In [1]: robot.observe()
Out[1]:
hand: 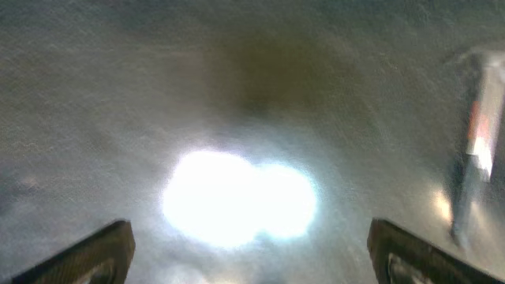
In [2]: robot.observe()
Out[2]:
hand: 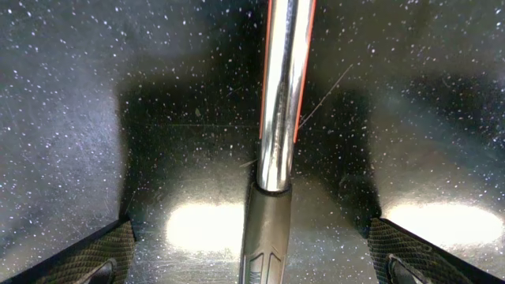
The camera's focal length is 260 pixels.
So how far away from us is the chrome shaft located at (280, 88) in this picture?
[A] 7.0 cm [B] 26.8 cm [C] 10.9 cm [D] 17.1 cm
[A] 7.0 cm
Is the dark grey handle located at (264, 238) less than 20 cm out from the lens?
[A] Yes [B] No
[A] Yes
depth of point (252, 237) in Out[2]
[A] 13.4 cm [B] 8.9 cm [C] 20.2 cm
[B] 8.9 cm
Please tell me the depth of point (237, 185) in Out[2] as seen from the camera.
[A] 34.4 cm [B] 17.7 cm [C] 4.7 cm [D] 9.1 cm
[D] 9.1 cm
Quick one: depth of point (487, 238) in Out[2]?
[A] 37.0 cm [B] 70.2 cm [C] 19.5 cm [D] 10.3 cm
[D] 10.3 cm
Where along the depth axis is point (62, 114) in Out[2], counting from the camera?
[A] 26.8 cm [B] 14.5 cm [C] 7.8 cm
[C] 7.8 cm
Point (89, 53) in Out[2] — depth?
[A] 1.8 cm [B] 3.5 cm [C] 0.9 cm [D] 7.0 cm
[D] 7.0 cm
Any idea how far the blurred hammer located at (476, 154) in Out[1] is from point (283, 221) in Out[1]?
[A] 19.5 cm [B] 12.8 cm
[A] 19.5 cm
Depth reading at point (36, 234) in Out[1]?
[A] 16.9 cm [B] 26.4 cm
[B] 26.4 cm
